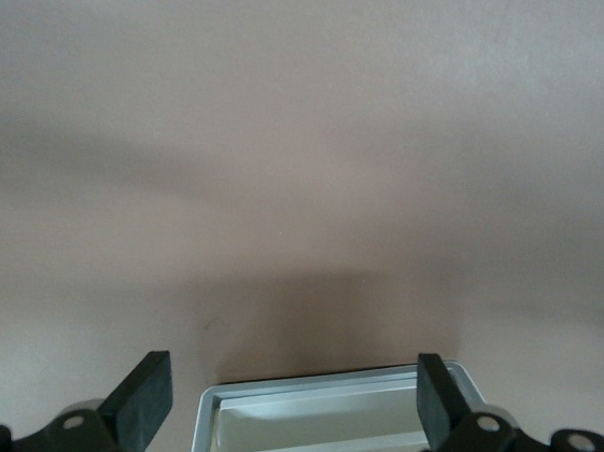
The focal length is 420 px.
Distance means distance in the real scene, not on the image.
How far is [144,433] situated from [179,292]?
0.282m

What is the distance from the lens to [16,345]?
42.0cm

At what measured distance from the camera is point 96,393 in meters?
0.451

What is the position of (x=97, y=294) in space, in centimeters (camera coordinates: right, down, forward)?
(-19.3, 6.4, 40.1)

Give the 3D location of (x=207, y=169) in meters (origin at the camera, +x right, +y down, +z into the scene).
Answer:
(-0.080, -0.048, 0.356)

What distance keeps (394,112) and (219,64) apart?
0.146m

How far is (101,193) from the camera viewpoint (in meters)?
0.359

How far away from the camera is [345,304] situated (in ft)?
1.389

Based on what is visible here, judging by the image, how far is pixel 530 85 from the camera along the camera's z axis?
341mm

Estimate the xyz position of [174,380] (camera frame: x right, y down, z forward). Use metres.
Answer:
(-0.135, 0.164, 0.450)

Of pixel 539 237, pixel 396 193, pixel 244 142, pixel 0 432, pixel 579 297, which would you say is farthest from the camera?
pixel 579 297

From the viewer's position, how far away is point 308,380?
451 millimetres

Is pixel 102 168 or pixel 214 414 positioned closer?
pixel 102 168

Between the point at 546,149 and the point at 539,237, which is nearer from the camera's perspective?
the point at 546,149

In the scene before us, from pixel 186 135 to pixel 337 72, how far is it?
132 mm

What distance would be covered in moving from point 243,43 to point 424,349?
357 mm

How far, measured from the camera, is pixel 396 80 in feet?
1.094

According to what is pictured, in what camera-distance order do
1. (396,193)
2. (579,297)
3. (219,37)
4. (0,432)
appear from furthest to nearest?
(579,297) → (396,193) → (219,37) → (0,432)

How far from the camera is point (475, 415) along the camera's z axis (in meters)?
0.109

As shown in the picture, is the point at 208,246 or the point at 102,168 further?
the point at 208,246

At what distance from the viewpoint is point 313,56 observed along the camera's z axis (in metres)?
0.323

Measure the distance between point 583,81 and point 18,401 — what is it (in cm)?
62.7
